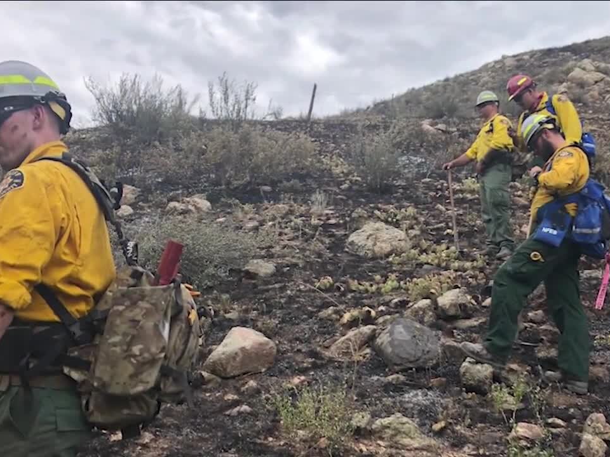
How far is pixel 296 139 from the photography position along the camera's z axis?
9948 millimetres

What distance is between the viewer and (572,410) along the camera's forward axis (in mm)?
3323

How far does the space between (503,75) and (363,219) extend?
602 inches

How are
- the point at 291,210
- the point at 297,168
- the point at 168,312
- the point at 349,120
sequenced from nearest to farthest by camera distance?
the point at 168,312, the point at 291,210, the point at 297,168, the point at 349,120

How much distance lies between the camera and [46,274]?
69.9 inches

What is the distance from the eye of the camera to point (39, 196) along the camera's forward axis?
5.67 feet

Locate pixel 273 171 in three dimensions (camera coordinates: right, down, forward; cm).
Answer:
(-43, -78, 836)

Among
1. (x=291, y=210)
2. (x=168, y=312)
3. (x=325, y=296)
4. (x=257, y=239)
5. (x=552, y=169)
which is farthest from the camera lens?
(x=291, y=210)

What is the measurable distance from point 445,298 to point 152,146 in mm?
6232

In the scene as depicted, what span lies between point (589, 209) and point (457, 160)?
2.69m

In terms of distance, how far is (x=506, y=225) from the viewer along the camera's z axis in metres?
5.86

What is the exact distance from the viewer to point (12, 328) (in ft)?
5.75

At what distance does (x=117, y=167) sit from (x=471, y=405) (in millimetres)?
6541

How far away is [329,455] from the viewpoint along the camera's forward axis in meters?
2.89

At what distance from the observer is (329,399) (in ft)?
10.5

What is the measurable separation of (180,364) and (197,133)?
798 cm

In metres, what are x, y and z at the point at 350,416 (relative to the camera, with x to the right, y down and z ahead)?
(0.24, 0.98, 3.18)

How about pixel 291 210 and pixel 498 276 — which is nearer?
pixel 498 276

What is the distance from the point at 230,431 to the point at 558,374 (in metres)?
1.98

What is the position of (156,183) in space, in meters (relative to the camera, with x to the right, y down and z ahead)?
(-1.98, -0.61, 8.25)

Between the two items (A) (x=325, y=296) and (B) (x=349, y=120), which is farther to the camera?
(B) (x=349, y=120)

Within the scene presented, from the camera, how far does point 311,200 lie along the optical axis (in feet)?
24.9

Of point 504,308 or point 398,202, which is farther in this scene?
point 398,202
